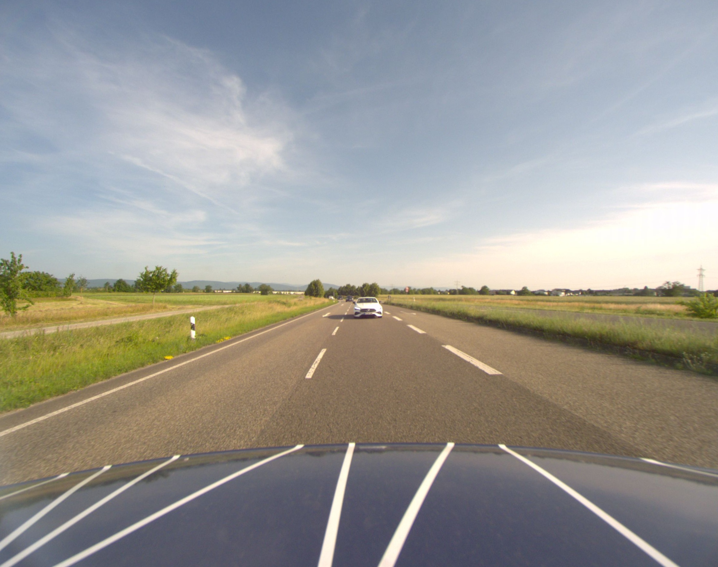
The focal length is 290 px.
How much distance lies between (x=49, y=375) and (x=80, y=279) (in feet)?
190

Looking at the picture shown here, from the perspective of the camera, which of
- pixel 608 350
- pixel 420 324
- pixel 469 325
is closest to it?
pixel 608 350

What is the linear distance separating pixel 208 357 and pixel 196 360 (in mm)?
315

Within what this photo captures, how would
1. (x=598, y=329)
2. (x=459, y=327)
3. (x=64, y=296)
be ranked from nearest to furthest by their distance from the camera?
1. (x=598, y=329)
2. (x=459, y=327)
3. (x=64, y=296)

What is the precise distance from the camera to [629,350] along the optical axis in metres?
6.87

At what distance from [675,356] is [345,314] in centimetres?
1951

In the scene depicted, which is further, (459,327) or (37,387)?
(459,327)

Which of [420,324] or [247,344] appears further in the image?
[420,324]

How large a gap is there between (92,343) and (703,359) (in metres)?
17.3

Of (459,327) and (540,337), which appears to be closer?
(540,337)

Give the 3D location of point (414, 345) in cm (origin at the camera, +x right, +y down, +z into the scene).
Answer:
(178, 201, 940)

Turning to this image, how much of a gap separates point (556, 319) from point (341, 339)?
7.59m

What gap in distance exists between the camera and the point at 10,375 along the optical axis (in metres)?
6.69

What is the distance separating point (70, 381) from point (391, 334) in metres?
9.66

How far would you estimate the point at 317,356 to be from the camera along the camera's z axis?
803 centimetres

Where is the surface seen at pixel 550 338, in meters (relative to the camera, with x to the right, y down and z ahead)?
(6.03, 1.76, 9.29)

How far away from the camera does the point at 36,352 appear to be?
896 cm

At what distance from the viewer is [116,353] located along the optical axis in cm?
876

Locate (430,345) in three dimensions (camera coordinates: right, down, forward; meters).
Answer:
(2.23, 1.97, 9.14)

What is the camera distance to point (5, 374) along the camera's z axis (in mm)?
6623

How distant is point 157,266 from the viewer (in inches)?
1274

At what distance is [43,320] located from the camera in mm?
18683

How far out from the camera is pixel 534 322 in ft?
36.3
